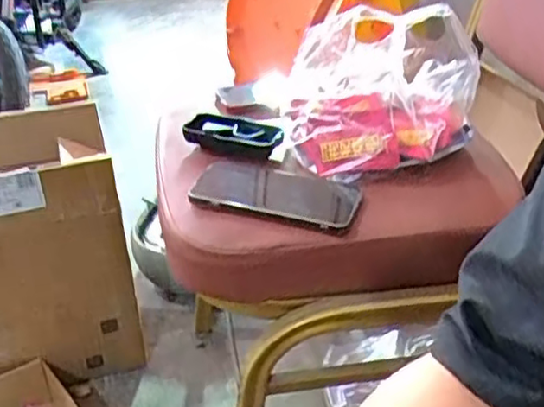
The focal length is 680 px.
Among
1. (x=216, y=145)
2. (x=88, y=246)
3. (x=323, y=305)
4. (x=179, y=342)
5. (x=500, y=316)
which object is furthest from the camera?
(x=179, y=342)

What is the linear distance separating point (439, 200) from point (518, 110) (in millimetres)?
774

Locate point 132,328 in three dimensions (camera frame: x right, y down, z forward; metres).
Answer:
(-0.230, 0.207, 1.117)

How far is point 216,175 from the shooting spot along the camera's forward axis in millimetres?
711

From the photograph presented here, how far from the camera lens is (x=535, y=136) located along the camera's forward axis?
4.547 ft

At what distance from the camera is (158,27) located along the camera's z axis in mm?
2190

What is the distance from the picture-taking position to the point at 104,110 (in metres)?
2.286

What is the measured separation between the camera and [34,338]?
1021mm

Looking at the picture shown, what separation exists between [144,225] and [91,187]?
0.442 metres

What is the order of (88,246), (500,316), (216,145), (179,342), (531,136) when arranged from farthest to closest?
(531,136) > (179,342) > (88,246) > (216,145) > (500,316)

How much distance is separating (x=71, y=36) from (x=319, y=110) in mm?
1386

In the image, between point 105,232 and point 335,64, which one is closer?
point 335,64

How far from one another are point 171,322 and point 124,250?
0.896 ft

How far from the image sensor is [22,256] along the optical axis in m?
0.928

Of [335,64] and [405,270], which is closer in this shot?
[405,270]

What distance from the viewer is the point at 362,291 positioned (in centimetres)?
66.2

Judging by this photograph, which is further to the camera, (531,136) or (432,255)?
(531,136)

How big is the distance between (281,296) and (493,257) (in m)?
0.305

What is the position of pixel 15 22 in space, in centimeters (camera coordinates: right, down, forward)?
(-54.9, -38.6, 144.4)

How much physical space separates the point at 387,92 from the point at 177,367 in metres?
0.613

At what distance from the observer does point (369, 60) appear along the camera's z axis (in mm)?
734

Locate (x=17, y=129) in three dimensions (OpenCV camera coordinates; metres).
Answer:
(-0.382, -0.112, 1.015)

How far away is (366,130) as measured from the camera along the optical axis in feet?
2.351
